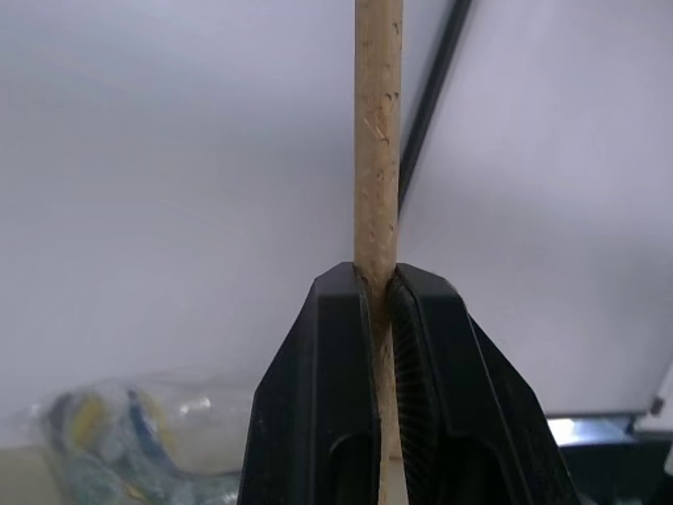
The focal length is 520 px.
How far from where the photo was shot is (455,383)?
0.066 metres

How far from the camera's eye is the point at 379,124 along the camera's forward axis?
9.5 centimetres

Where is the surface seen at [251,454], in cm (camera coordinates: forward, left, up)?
(6.1, 1.0, -2.4)

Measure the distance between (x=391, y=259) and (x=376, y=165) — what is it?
0.018 meters

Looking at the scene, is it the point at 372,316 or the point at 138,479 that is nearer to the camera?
the point at 372,316

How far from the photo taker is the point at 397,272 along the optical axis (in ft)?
0.310

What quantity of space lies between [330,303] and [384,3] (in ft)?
0.180

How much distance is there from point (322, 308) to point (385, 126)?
0.123 ft

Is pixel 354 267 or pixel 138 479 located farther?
pixel 138 479

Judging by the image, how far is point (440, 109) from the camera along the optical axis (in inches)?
38.57

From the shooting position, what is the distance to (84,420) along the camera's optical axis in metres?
0.510

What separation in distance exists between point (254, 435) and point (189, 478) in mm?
492

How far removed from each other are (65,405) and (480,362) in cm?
55.8

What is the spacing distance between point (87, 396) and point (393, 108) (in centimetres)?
54.8

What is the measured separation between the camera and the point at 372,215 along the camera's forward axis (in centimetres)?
9.6

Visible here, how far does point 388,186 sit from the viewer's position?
0.096 meters

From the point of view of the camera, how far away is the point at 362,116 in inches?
3.80

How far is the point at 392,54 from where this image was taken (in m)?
0.094

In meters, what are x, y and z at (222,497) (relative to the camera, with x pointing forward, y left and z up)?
(0.485, 0.106, -0.230)

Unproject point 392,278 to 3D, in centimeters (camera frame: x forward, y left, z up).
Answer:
(9.7, -1.0, -0.5)
